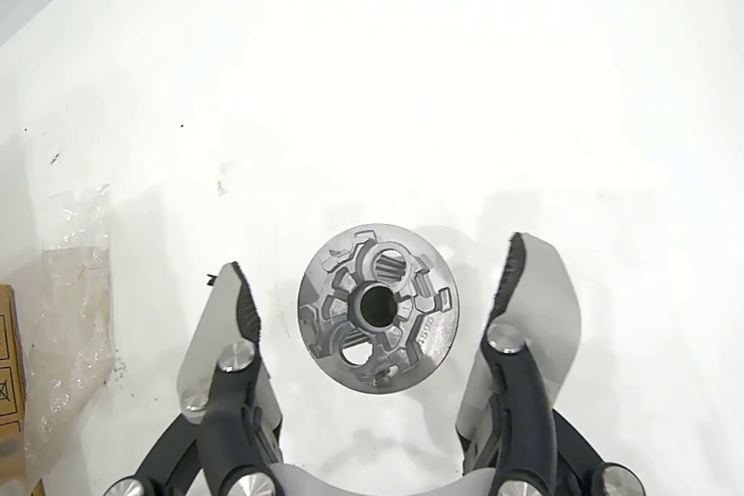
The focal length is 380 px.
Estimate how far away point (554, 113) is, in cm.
17.0
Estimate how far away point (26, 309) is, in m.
0.253
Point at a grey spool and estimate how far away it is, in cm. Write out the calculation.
Location: (377, 302)
Opposite edges: (298, 309), (458, 309)
Size in pixels = 458 - 298 = 160 px
Physical size: about 4.8 cm
Depth = focal length * physical size / size in pixels = 380 * 4.8 / 160 = 11.4 cm
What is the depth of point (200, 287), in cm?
21.4
